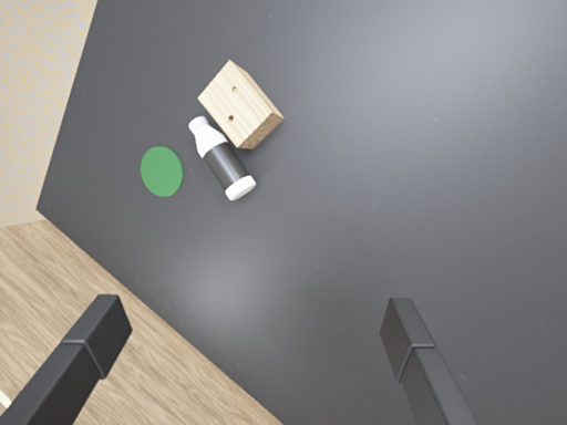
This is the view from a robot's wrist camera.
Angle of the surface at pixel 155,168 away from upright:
90 deg
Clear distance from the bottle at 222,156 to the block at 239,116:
1.8cm
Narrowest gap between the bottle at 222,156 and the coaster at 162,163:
6.3cm
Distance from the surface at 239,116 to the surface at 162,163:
20.5cm
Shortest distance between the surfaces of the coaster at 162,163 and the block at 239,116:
12.0cm
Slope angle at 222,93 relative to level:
0 deg
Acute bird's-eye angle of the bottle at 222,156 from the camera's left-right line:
55 deg
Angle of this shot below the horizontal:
70 deg
